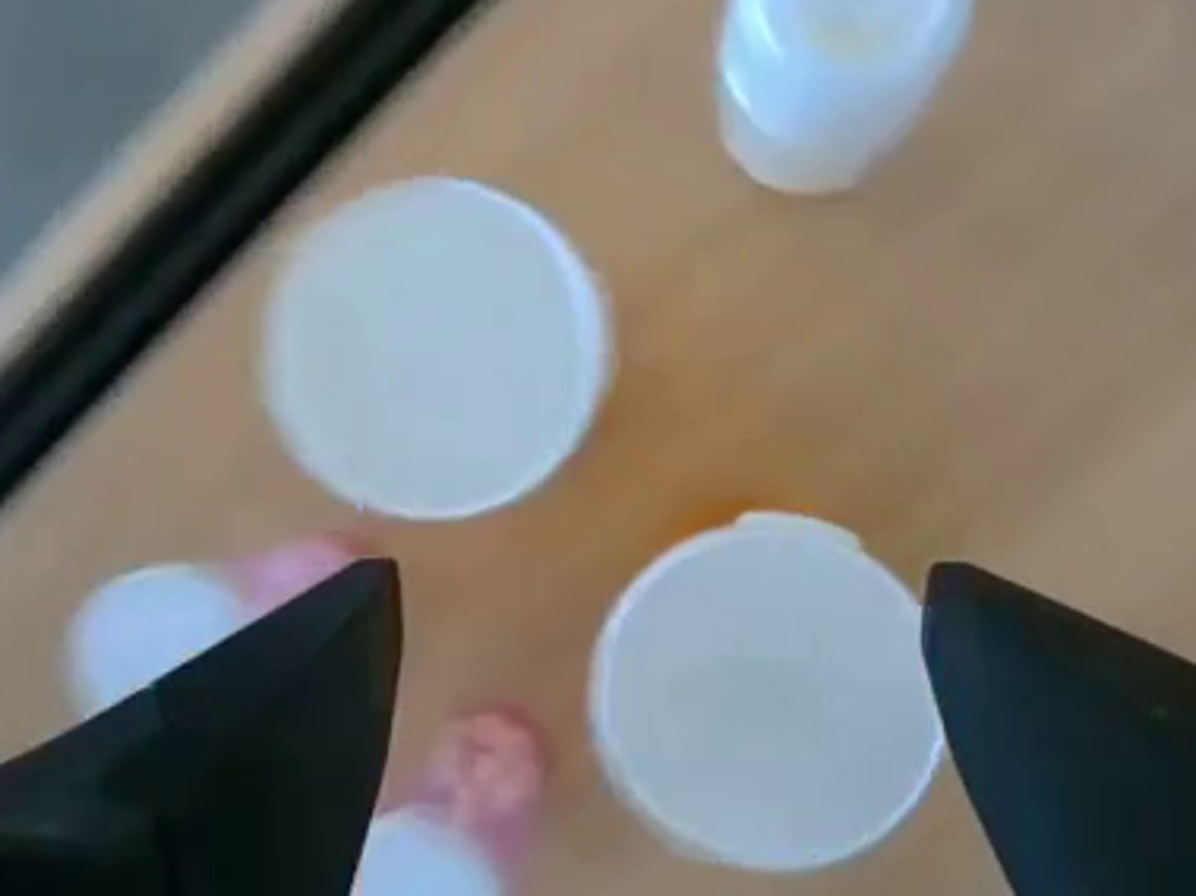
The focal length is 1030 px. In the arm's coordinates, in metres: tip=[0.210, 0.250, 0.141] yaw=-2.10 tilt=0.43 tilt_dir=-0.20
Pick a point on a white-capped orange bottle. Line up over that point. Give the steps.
White-capped orange bottle: pixel (771, 698)
Going straight down, the gripper lands at: (678, 584)
Gap right in the image ~ 0.012 m
Gap up in the image ~ -0.014 m
Image right, in the arm's axes = (cos(yaw), sin(yaw)) = (cos(-2.10), sin(-2.10)) = (-0.505, -0.863)
Image up, in the arm's axes = (-sin(yaw), cos(yaw)) = (0.863, -0.505)
Move = gap right * image right + gap up * image up = 0.012 * (-0.505, -0.863) + (-0.014) * (0.863, -0.505) = (-0.018, -0.003) m
Goal = tip + move = (0.210, 0.250) + (-0.018, -0.003) = (0.192, 0.247) m
Distance to move = sqrt((-0.018)**2 + (-0.003)**2) = 0.018 m
Already lined up (within 0.02 m)? 0.018 < 0.02, so yes
